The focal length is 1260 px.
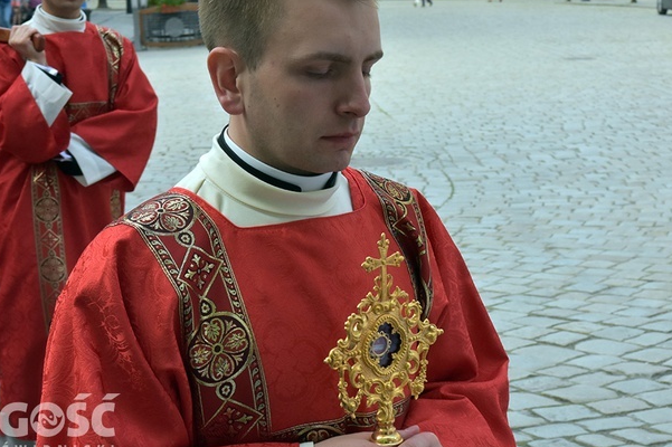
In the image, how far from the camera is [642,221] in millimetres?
8644

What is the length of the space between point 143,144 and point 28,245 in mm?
554

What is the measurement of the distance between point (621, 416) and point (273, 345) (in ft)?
11.0

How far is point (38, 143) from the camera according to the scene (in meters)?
4.32

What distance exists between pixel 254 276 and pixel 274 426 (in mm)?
244

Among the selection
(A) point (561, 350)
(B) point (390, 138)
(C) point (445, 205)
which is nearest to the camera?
(A) point (561, 350)

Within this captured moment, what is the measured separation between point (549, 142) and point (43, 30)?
27.0 ft

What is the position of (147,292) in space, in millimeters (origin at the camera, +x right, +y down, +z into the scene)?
(-294, 107, 1963)

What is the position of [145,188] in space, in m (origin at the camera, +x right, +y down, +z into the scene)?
(-1.55, -0.29, 10.27)

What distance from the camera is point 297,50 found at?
6.46ft

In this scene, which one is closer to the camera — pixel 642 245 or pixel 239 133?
pixel 239 133

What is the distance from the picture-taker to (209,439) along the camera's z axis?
201 centimetres

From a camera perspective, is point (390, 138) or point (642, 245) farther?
point (390, 138)

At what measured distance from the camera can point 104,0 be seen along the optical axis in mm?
47224

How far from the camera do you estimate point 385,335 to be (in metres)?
2.00

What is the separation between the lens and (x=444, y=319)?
2.26 metres

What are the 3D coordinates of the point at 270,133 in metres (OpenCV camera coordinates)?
(-0.11, -0.14, 2.02)

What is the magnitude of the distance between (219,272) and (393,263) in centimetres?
28

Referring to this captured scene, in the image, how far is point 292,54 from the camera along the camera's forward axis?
1.97 metres

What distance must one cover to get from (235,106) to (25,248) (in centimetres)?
261

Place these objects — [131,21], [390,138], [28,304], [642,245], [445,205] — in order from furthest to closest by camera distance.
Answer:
[131,21]
[390,138]
[445,205]
[642,245]
[28,304]

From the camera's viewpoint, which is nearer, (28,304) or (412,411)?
(412,411)

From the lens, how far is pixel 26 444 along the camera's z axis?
4488 millimetres
